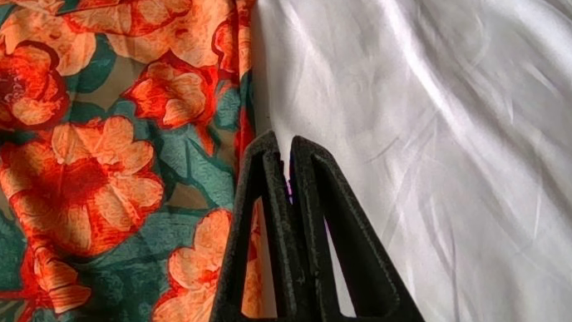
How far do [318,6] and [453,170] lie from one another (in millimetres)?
166

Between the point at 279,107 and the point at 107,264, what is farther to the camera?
the point at 279,107

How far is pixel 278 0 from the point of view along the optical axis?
1.360ft

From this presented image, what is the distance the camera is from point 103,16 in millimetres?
400

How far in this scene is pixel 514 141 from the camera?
341 mm

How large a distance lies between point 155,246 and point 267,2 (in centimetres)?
21.4

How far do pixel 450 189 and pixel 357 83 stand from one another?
0.10 metres

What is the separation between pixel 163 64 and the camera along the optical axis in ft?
1.24

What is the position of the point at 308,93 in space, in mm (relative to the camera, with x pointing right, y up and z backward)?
(14, 45, -367)

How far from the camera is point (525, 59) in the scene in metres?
0.38

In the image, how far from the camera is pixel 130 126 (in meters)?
0.34

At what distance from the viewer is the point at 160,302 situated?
27.8 centimetres

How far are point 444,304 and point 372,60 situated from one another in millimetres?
177

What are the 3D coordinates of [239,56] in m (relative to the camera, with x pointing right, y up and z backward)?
(-0.034, 0.072, -0.373)

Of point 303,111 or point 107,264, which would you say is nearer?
point 107,264

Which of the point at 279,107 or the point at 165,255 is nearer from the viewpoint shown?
the point at 165,255

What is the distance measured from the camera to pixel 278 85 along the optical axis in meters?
0.37

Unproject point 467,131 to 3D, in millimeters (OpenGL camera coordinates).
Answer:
(112, 18, -346)

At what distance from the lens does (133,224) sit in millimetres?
306

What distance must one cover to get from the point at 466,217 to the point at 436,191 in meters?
0.02

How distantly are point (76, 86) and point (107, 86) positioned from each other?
0.02 meters
